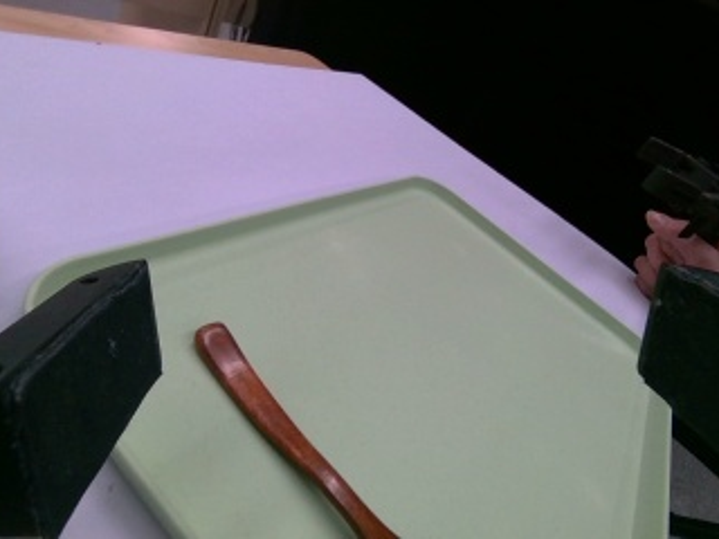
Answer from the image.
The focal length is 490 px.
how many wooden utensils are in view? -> There is one wooden utensil in view.
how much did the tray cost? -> Can't tell from a photo.
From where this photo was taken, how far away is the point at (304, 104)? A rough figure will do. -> 50 cm
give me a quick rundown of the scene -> A light green tray with a raised rim sits on a white tabletop, with a reddish-brown wooden utensil lying on it and running out of the bottom of the frame. Dark gripper jaws show at the left and right edges. Part of a person's hand is visible at the right, and the background behind the table is mostly black.
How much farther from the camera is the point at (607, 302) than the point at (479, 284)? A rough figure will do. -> 11 cm
